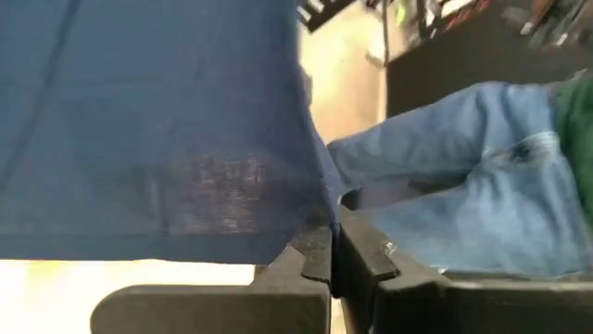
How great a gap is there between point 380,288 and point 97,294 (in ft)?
0.822

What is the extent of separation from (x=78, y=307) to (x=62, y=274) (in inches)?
1.06

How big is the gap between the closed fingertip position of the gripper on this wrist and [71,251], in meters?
0.176

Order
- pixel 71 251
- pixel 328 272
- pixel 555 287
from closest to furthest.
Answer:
pixel 555 287 < pixel 328 272 < pixel 71 251

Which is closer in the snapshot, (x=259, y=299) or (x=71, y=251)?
(x=259, y=299)

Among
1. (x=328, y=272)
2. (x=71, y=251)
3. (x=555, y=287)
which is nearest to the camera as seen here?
(x=555, y=287)

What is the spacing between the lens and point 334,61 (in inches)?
82.90

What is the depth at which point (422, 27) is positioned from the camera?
2804mm

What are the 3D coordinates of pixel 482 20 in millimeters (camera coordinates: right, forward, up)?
(1078, 1746, 883)

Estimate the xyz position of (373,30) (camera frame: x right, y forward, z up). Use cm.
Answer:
(68.2, 271.8, 128.2)

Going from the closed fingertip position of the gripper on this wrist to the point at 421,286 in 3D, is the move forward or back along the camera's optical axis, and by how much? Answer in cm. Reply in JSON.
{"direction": "back", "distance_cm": 6.9}

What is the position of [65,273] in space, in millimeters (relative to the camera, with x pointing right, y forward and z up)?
(-169, 215, -74)

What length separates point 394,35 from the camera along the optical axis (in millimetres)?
2948

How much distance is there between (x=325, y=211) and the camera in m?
0.099

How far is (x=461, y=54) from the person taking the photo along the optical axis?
181.2cm

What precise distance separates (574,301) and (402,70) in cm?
246.9

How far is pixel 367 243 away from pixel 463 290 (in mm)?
39

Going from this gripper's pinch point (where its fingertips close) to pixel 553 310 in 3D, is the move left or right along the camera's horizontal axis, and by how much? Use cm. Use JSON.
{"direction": "right", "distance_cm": 2.0}

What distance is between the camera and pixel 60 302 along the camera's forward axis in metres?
0.212

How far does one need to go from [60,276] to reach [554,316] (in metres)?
0.275

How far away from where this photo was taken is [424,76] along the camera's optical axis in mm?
2035

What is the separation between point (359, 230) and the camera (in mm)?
82

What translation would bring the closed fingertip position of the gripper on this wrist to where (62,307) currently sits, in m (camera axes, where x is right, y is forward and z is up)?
(-0.179, 0.103, -0.078)

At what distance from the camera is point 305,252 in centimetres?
7.0

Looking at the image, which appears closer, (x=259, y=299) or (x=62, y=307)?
(x=259, y=299)

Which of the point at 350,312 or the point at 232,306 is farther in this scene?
the point at 350,312

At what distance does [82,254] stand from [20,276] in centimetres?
5.5
